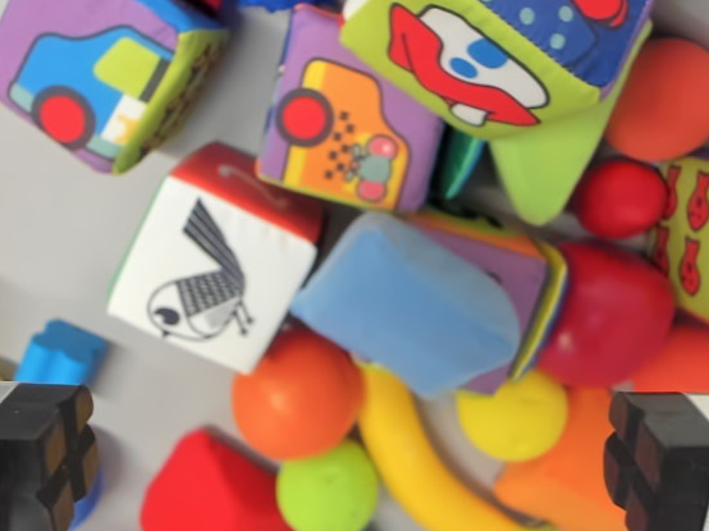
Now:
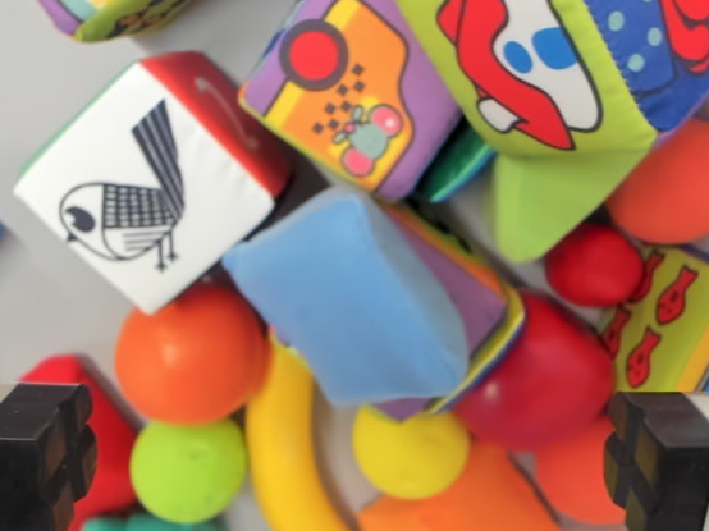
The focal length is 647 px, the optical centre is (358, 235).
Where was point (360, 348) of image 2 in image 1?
[425, 346]
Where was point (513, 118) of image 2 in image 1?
[482, 113]
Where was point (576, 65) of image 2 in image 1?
[510, 61]
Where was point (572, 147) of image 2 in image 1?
[537, 121]
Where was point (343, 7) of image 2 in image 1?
[314, 70]
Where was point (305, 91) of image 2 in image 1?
[307, 149]
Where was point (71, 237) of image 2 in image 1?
[164, 333]
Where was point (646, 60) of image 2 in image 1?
[566, 35]
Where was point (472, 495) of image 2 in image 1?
[585, 438]
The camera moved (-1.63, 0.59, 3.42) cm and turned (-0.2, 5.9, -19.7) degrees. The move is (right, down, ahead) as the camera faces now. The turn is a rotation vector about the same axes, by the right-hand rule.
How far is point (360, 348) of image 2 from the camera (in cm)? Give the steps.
In image 1: (425, 346)
Lens distortion: small
Without the rotation = (425, 346) rotated by (0.2, -5.9, 19.7) degrees = (319, 348)
Parallax in x = 319 − 360 = -41 px
Pixels from centre = 319 − 358 = -39 px
Depth = (focal length × move right − pixels from centre × move ahead) / parallax = (647 × (-1.63) − (-39) × 3.42) / (-41) = (-1054.61 − (-133.38)) / (-41) = -921.23 / (-41) = 22.5 cm
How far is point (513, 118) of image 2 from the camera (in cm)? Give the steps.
In image 1: (482, 113)
Lens distortion: small
Without the rotation = (482, 113) rotated by (0.2, -5.9, 19.7) degrees = (449, 150)
Parallax in x = 449 − 513 = -64 px
Pixels from centre = 449 − 358 = 91 px
Depth = (focal length × move right − pixels from centre × move ahead) / parallax = (647 × (-1.63) − 91 × 3.42) / (-64) = (-1054.61 − 311.22) / (-64) = -1365.83 / (-64) = 21.3 cm
